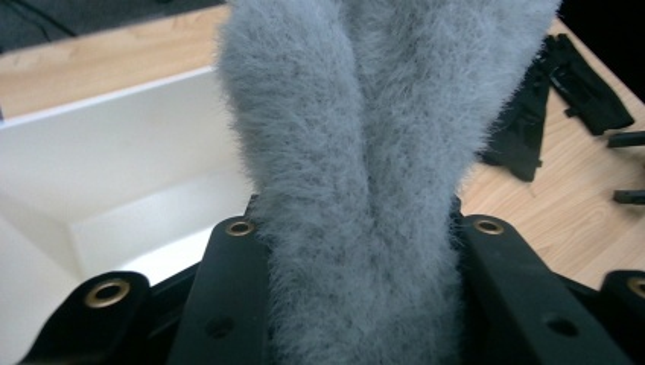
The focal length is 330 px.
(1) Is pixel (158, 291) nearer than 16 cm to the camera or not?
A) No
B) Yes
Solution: B) Yes
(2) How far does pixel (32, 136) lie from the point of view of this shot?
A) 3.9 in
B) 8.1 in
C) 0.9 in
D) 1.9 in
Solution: B) 8.1 in
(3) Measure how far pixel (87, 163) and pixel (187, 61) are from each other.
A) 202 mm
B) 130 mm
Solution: A) 202 mm
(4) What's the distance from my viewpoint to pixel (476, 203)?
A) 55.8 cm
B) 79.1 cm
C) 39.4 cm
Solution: C) 39.4 cm
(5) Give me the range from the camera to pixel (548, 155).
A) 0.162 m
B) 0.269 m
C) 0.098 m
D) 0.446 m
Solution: D) 0.446 m
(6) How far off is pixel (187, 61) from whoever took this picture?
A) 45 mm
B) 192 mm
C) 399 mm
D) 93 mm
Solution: C) 399 mm
